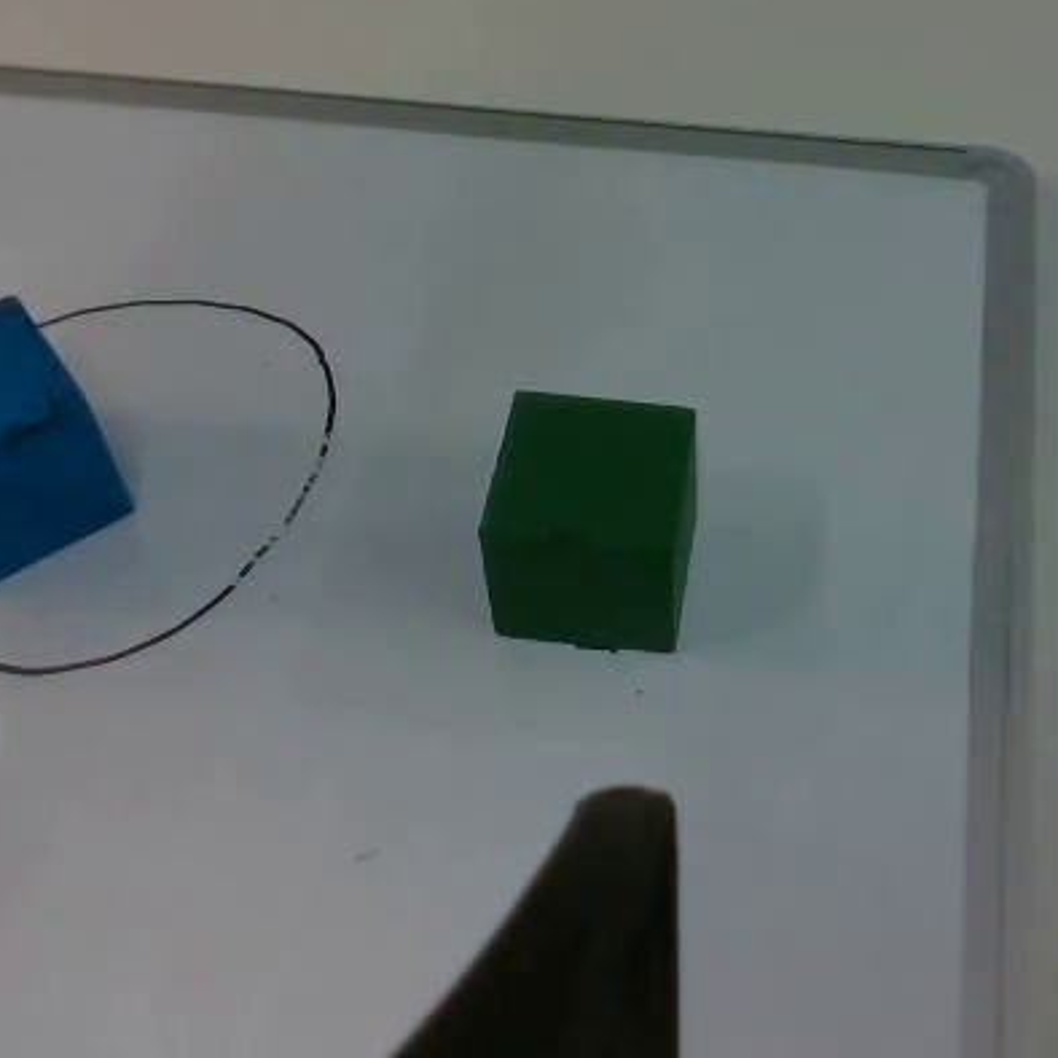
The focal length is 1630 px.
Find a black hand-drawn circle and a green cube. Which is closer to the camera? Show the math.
Black hand-drawn circle: pixel (191, 468), depth ~ 48.6 cm
Green cube: pixel (594, 524), depth ~ 41.1 cm
Compare the depths: 41.1 < 48.6
Closer: green cube
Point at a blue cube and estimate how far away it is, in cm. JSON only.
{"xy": [1, 444], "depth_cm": 42.4}
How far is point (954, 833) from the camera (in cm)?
41.1
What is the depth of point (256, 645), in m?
0.444
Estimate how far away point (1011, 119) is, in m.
0.602
